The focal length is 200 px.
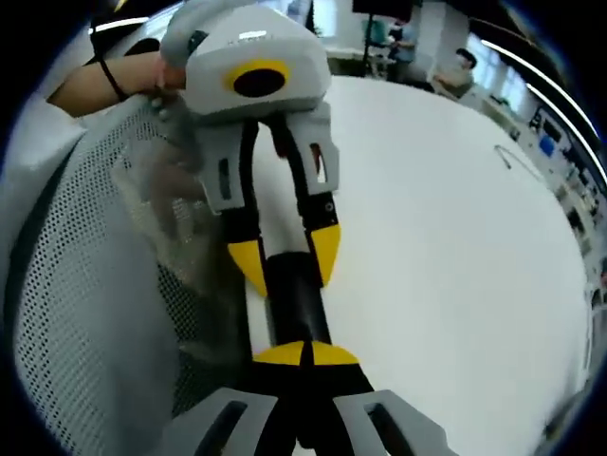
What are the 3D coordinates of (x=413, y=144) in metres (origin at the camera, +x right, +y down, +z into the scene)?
(0.182, -0.165, 0.271)

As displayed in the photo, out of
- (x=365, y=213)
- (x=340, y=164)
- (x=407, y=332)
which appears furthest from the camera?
(x=340, y=164)

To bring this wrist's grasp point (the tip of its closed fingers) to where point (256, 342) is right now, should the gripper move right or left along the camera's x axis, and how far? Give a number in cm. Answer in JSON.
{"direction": "left", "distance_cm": 4.7}

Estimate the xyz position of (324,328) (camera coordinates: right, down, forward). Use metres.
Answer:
(0.015, 0.059, 0.131)

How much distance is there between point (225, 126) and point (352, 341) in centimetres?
17.4

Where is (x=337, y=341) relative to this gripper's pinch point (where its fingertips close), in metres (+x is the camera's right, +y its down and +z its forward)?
(0.014, 0.018, 0.010)

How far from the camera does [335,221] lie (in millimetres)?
132

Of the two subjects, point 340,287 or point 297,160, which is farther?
point 340,287

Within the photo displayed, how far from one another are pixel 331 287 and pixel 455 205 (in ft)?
0.662

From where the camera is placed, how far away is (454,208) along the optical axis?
20.4 cm

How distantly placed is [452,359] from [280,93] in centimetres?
23.4

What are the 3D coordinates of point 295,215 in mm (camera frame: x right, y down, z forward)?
(-8, -28, 195)

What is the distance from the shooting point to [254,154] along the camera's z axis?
0.247m

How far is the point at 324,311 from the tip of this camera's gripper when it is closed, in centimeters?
1.5

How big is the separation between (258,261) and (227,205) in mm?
43

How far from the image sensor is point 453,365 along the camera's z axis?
4.62 inches

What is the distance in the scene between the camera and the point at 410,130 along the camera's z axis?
0.300 m

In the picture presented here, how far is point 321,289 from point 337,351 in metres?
0.070

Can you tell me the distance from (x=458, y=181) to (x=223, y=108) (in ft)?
1.044

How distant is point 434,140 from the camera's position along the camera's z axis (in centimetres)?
29.1

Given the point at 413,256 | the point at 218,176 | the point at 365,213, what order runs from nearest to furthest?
the point at 218,176, the point at 413,256, the point at 365,213

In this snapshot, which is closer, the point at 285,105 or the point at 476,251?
the point at 285,105

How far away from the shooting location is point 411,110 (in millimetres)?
362

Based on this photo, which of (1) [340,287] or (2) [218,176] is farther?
(1) [340,287]

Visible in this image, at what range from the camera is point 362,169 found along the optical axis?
0.231m

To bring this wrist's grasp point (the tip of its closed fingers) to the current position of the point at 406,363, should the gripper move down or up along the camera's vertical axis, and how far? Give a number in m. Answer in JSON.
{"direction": "down", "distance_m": 0.040}

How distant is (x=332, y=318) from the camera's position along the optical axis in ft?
0.481
